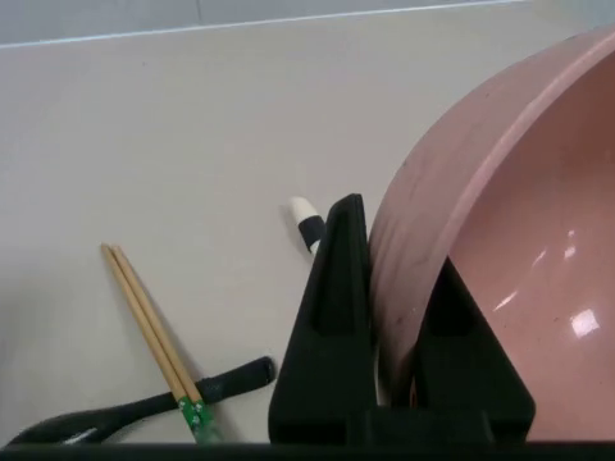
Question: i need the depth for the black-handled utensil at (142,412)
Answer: I'd estimate 10.6 inches.

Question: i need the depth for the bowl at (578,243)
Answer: I'd estimate 5.6 inches.

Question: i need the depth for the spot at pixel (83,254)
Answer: I'd estimate 14.6 inches.

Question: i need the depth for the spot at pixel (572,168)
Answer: I'd estimate 5.2 inches.

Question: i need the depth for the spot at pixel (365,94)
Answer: I'd estimate 21.3 inches.

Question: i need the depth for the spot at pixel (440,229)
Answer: I'd estimate 2.8 inches.

